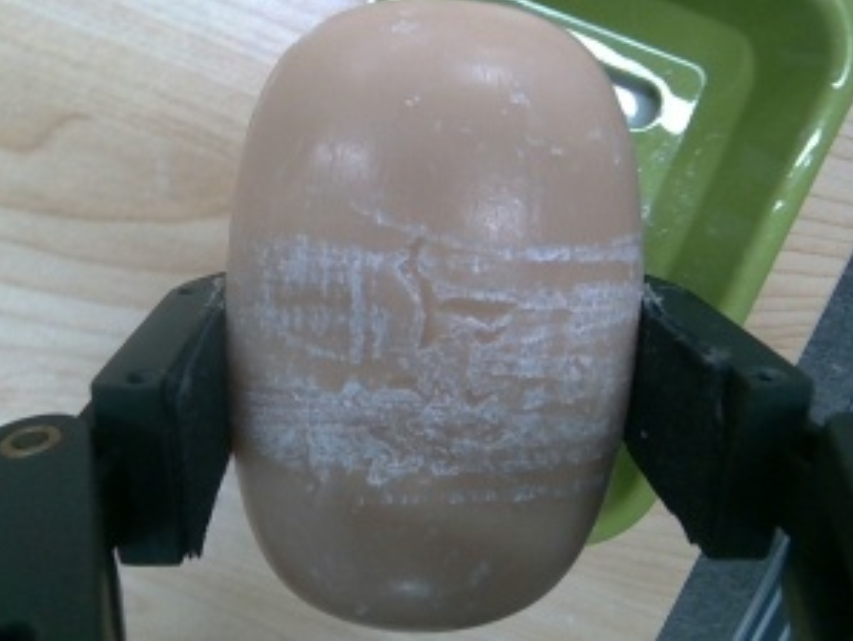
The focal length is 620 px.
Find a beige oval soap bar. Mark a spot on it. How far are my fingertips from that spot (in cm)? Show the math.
Where the fingertips would meet: at (437, 333), depth ≈ 11.2 cm
Beige oval soap bar: at (433, 290), depth ≈ 6.6 cm
Forward = object depth - fingertip depth = 6.6 - 11.2 = -4.6 cm
Right of the fingertips ≈ -0.4 cm
Down from the fingertips ≈ -0.7 cm
Straight-line distance = √(forward² + right² + down²) = √((-4.6)² + (-0.4)² + (-0.7)²) = 4.7 cm
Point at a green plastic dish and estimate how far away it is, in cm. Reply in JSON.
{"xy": [725, 32], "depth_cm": 13.5}
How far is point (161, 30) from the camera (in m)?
0.148
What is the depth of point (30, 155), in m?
0.154
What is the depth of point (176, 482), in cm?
6.7
